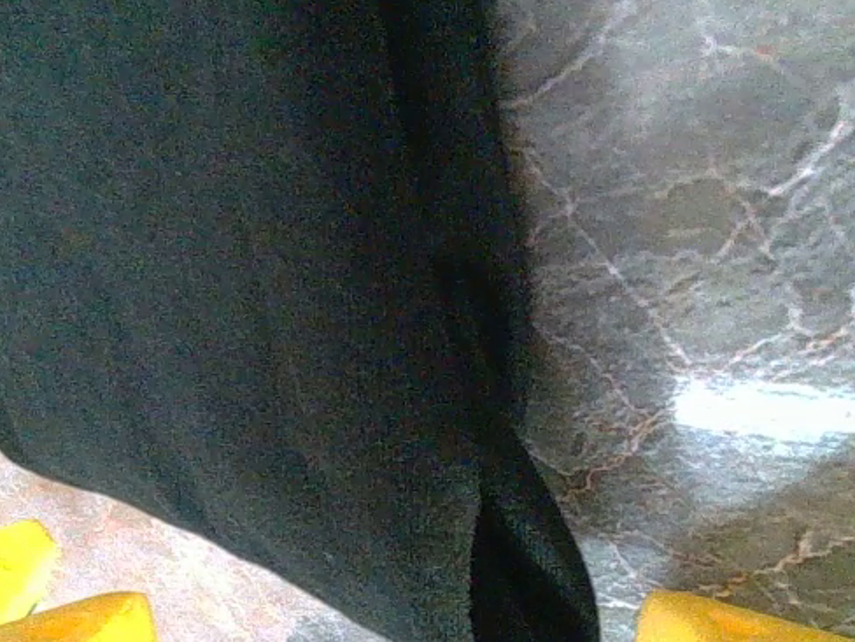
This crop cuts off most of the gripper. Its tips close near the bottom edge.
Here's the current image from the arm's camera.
Along the tool's pointing axis, how far past the tip is the black cloth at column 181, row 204?
about 3.6 centimeters
sideways offset the black cloth vs gripper
3.2 centimeters left
